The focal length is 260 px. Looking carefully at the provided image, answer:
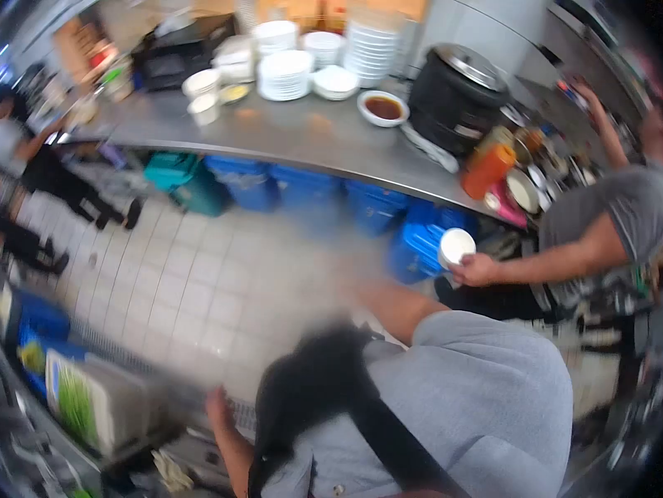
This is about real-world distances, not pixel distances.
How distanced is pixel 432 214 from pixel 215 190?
107.2 cm

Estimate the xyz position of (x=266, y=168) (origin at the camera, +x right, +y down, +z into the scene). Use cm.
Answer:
(-26.6, -33.6, 100.1)

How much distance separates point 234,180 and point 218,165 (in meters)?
0.132

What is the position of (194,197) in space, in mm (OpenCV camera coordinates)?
(-757, -290, 1256)

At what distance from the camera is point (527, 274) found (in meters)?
0.470

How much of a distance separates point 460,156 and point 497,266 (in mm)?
418

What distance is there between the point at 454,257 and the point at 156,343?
63.31 inches

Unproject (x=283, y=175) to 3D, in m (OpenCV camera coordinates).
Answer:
(-0.205, -0.316, 1.060)

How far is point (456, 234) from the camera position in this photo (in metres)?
0.676

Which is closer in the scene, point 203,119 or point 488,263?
point 488,263

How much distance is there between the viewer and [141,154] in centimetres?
87.9

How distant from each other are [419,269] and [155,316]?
1509 millimetres

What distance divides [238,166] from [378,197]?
1.989 ft

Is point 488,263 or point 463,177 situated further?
point 463,177

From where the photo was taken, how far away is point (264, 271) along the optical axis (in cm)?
142.8

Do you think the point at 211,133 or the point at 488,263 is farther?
the point at 211,133

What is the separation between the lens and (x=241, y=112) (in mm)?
832

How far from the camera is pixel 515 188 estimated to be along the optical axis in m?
0.692

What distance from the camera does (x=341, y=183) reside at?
1032 mm

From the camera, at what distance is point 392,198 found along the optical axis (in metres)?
1.059

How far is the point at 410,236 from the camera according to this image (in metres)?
0.983
